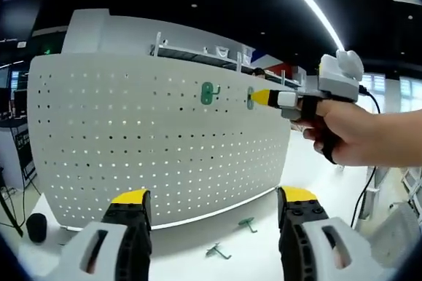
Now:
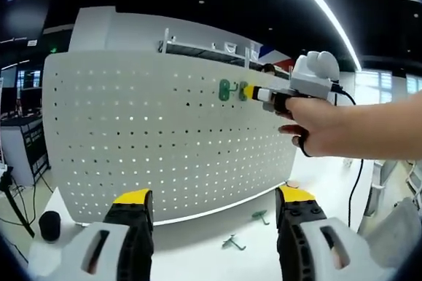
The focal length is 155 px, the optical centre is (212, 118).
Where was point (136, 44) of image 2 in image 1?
[129, 48]
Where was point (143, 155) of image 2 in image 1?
[136, 159]
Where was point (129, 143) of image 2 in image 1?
[122, 148]
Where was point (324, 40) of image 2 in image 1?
[316, 43]
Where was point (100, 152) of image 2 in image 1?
[92, 156]
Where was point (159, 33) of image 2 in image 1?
[151, 37]
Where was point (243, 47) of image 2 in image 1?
[235, 52]
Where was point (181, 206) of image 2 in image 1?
[174, 211]
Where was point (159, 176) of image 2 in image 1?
[152, 181]
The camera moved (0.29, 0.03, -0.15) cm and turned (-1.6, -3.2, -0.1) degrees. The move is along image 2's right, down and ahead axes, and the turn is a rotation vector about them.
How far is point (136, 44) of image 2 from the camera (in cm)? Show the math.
In image 1: (129, 48)
Lens distortion: too large to triangulate
Depth ≈ 223.7 cm
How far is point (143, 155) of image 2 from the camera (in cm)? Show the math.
In image 1: (136, 159)
Lens distortion: too large to triangulate
Depth ≈ 25.5 cm
